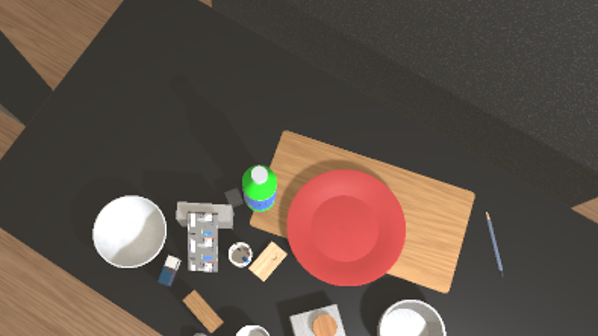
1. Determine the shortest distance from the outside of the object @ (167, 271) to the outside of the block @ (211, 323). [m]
0.042
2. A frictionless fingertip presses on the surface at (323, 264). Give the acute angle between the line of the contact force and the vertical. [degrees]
20
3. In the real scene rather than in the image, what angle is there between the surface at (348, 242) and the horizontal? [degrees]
0
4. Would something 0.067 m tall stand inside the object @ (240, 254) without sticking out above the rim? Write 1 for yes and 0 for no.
0
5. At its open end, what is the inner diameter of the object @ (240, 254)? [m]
0.038
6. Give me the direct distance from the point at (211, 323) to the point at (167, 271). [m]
0.134
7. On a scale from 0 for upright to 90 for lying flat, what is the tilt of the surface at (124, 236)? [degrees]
89
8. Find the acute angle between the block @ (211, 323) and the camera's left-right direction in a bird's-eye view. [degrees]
46
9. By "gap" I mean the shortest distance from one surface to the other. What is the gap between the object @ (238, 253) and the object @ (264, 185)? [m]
0.076
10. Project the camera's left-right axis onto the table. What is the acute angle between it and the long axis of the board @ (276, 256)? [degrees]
50
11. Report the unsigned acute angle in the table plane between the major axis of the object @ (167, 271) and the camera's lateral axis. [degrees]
71
